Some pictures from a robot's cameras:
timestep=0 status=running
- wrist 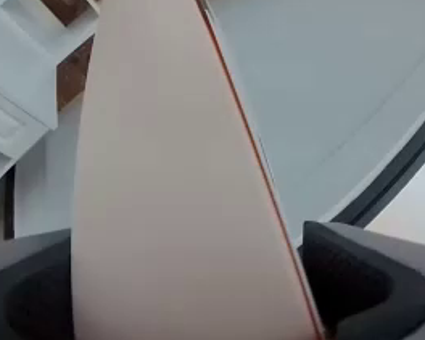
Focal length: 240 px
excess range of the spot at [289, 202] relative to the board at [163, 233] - 496 mm.
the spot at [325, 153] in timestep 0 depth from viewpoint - 574 mm.
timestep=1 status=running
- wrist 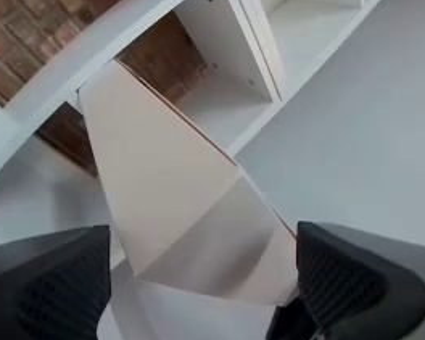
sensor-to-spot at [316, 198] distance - 639 mm.
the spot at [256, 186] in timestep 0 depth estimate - 78 mm.
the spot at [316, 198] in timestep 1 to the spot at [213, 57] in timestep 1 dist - 454 mm.
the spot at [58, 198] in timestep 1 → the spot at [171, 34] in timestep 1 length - 473 mm.
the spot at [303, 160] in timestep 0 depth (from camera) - 592 mm.
